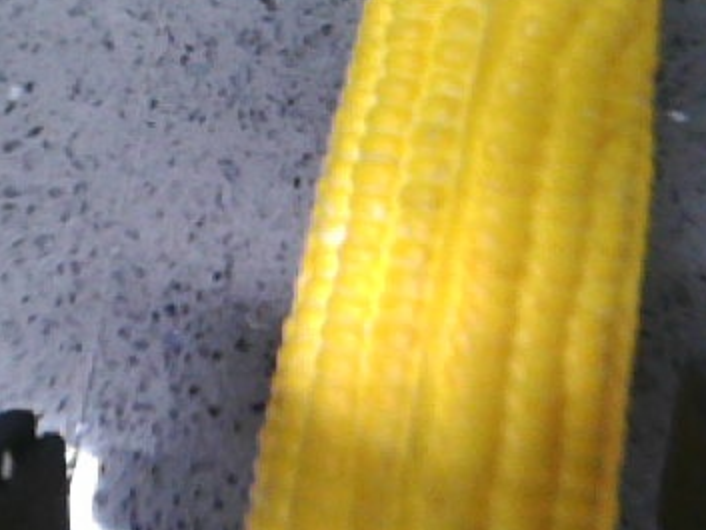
In this image, the depth of point (577, 447) is roughly 12 centimeters.
The depth offset of point (235, 55) relative to point (607, 507) is 5 centimeters.
In this image, the depth of point (621, 69) is roughly 13 centimeters.
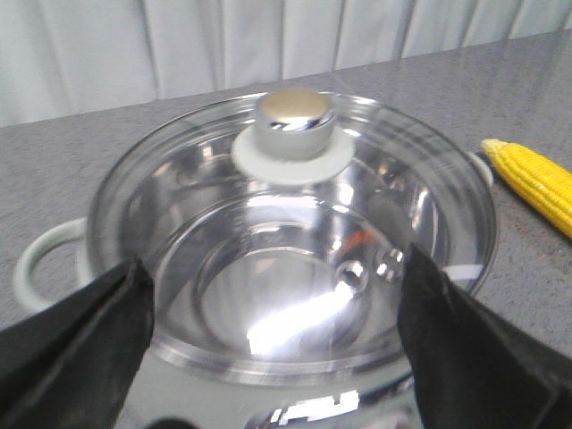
In this image, the depth of point (60, 329) is roughly 8 centimeters.
The depth offset of point (80, 224) relative to point (157, 357) is 7 centimeters.
In this image, the depth of point (32, 410) is roughly 7 centimeters.
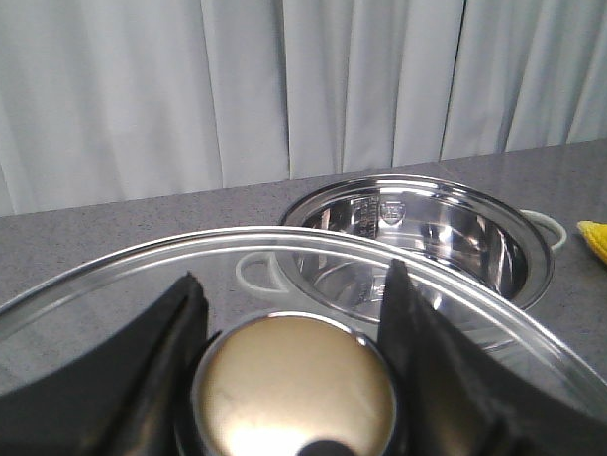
In this image, the depth of point (361, 122) is roughly 80 centimeters.
In this image, the depth of point (384, 402) is roughly 9 centimeters.
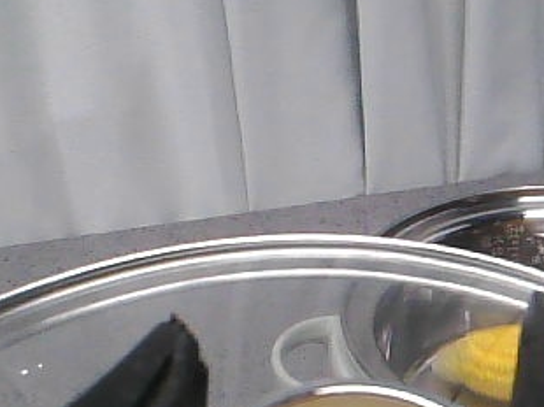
In this image, the depth of point (486, 83) is roughly 79 centimeters.
In this image, the depth of point (246, 6) is roughly 72 centimeters.
